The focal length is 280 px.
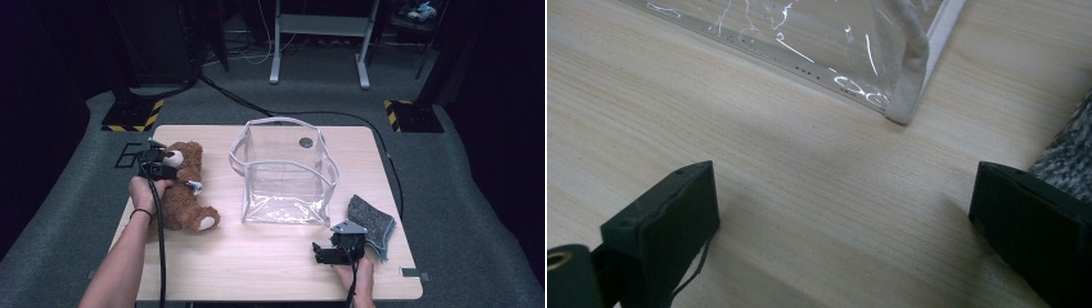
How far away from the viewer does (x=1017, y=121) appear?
0.12m

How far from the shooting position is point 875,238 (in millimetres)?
96

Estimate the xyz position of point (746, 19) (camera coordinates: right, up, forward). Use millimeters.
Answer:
(-38, 71, 148)

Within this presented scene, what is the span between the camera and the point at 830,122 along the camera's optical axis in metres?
0.12

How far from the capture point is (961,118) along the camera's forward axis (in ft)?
0.39

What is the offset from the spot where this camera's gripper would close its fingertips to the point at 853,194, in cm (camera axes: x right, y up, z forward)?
(0.4, -0.8, -1.0)

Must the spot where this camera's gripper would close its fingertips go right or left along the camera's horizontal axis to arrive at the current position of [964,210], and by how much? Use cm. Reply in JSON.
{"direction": "right", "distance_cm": 4.4}

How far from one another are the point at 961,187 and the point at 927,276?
3.6 cm

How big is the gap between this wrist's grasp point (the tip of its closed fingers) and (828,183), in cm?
1.0

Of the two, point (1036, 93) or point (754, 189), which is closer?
point (754, 189)

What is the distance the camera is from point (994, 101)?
123 millimetres

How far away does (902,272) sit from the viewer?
0.297 ft

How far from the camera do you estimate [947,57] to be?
13.5 centimetres

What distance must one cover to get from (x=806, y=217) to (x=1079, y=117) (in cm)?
10.1

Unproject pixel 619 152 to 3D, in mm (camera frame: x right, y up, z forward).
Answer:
(-80, 1, 111)

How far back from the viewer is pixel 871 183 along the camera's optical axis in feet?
0.34

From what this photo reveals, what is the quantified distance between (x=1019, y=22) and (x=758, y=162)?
6.06 inches

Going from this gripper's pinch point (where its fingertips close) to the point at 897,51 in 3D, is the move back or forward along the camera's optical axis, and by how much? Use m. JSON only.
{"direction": "forward", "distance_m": 0.024}

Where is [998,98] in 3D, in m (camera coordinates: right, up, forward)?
(0.080, 0.025, 0.124)

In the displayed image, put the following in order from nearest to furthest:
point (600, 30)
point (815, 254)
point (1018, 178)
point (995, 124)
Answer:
point (1018, 178) → point (815, 254) → point (995, 124) → point (600, 30)

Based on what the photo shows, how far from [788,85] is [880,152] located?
52 mm

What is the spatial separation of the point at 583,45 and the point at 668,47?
4.3 cm

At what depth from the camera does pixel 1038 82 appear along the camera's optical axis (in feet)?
0.42

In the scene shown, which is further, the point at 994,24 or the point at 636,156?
the point at 994,24

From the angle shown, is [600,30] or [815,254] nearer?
[815,254]

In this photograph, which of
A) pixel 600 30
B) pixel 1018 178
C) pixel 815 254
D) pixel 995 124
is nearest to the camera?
pixel 1018 178
